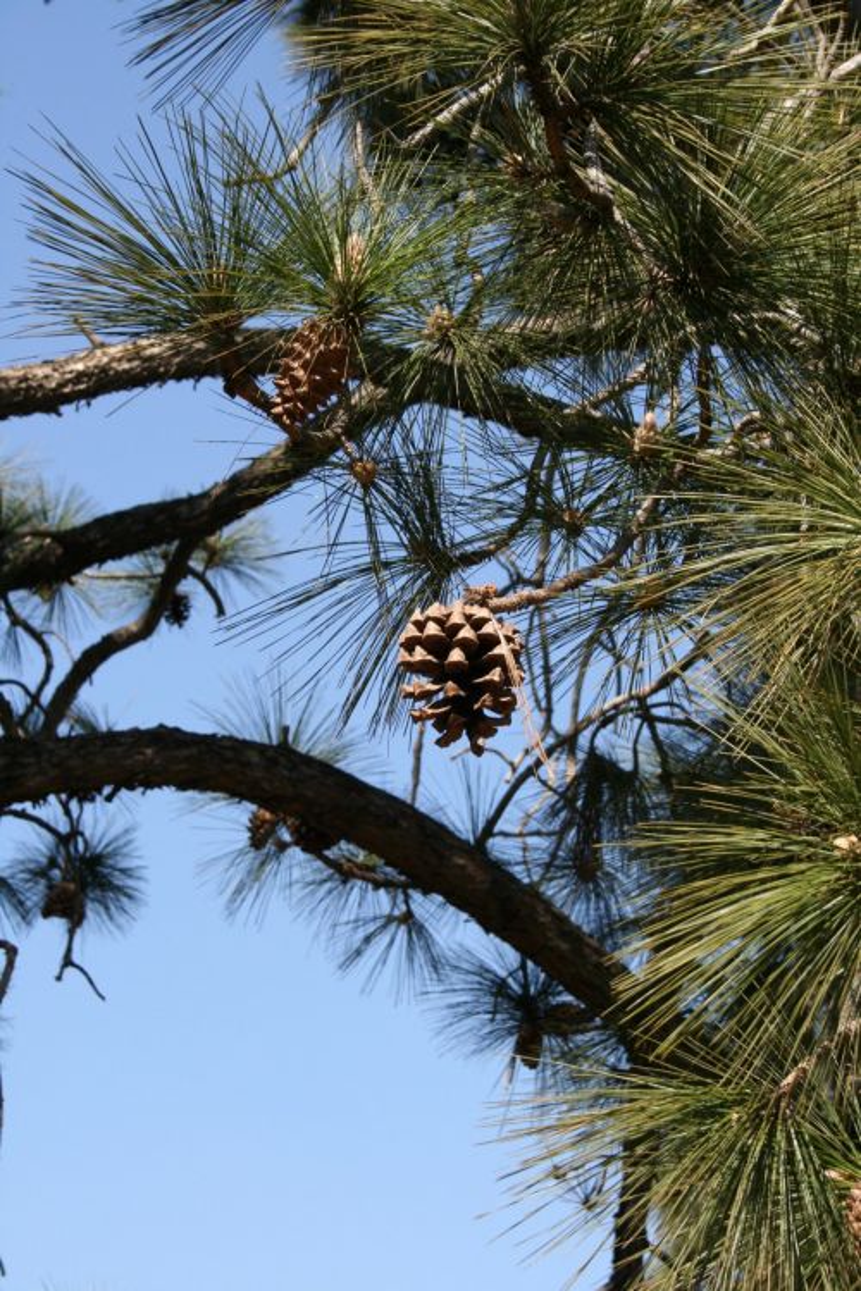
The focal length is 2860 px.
What's the length of the vector from the spot at (784,307) to the pine branch @ (116,641)? (in feet) Return JSON. Answer: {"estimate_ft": 5.0}
Estimate how far from the lens the pine branch @ (116,641) is. (in feet) Return JSON. Answer: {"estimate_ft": 13.6}
Farther one, the pine cone @ (462,672) or the twig @ (588,722)? Return JSON. Answer: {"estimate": "twig"}
Along the viewing direction, how far away is the spot at (519,926)? (in feet) Return JSON. Answer: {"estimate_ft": 12.2}
Give me the depth of the spot at (784,307). (in feet) Return JSON. Answer: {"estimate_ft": 9.5}
